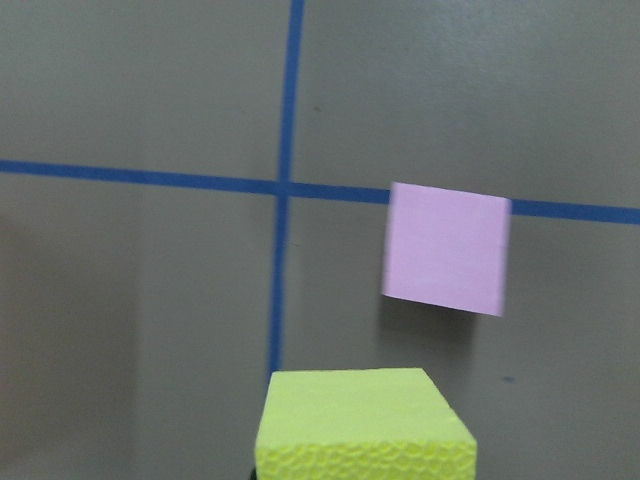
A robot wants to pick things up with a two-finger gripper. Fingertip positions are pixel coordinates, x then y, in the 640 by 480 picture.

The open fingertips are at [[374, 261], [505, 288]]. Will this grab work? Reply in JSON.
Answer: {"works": true}

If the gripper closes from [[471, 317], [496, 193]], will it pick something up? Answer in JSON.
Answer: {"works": true}

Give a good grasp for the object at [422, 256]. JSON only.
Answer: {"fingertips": [[371, 238], [513, 258]]}

